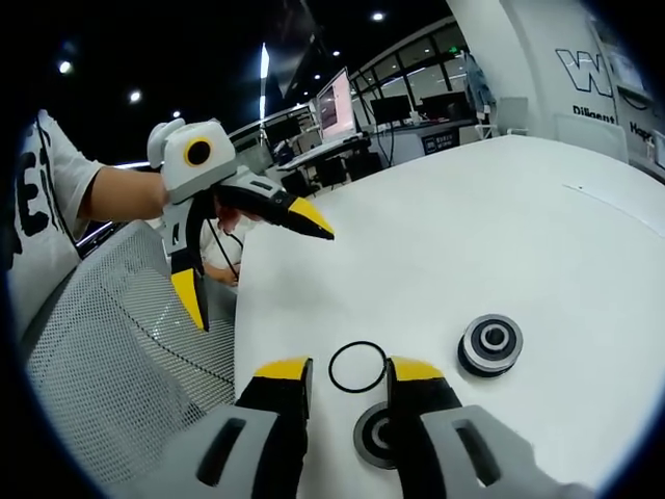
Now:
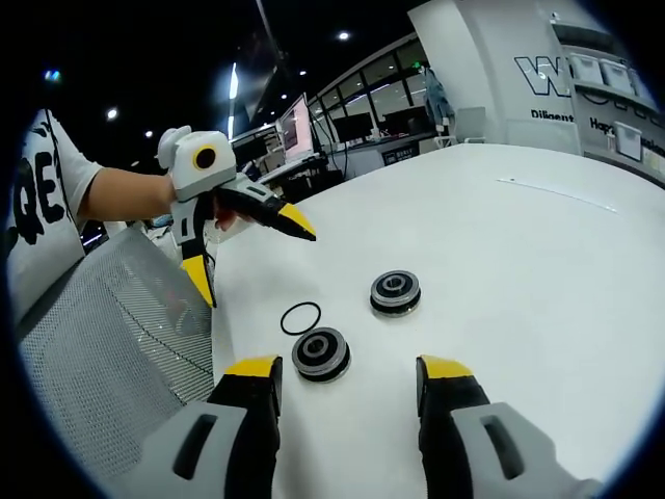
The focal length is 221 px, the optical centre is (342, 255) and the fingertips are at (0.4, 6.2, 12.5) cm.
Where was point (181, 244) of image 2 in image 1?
[171, 255]
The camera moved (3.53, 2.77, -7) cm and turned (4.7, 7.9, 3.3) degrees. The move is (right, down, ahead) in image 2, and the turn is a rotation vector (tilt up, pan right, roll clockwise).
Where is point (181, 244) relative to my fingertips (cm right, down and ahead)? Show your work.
Match in image 1: (171, 255)
Lens distortion: too large to triangulate
Depth by eye ≈ 16.4 cm
Right of the camera ≈ -14.9 cm
Down from the camera ≈ -1.0 cm
Offset = (right, down, depth) − fingertips = (-14.9, -1.0, 16.4) − (0.4, 6.2, 12.5) = (-15.3, -7.2, 3.9) cm
If I closed now, would that point be between the fingertips? no
